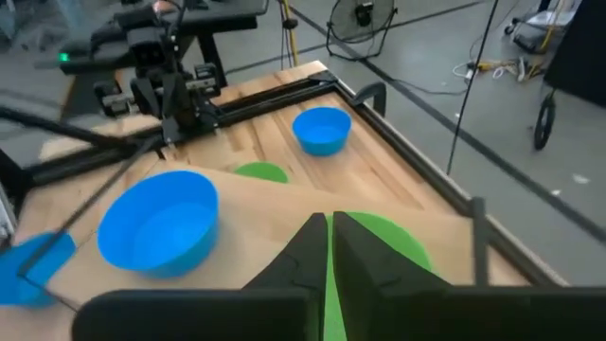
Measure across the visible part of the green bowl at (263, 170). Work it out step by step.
True size: about 8.7 cm
Opposite edges: (240, 166), (286, 175)
Size in the image = sqrt((286 - 240)^2 + (175 - 166)^2) = 47 px
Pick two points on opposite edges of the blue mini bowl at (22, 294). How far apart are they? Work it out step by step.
True size: about 11.3 cm
Opposite edges: (37, 236), (37, 307)
Size in the image = 307 - 236 = 71 px
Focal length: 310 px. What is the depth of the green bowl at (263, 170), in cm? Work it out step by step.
Distance from the camera = focal length * true size / size in the image = 310 * 8.7 / 47 = 57.4 cm
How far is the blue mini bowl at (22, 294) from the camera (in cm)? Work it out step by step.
Distance from the camera = focal length * true size / size in the image = 310 * 11.3 / 71 = 49.3 cm
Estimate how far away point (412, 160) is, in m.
0.570
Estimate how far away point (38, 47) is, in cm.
377.7
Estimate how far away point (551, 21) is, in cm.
235.1
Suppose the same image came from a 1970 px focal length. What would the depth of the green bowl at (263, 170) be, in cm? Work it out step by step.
Distance from the camera = focal length * true size / size in the image = 1970 * 8.7 / 47 = 364.7 cm
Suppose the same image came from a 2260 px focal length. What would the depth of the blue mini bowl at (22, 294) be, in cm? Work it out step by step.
Distance from the camera = focal length * true size / size in the image = 2260 * 11.3 / 71 = 359.7 cm
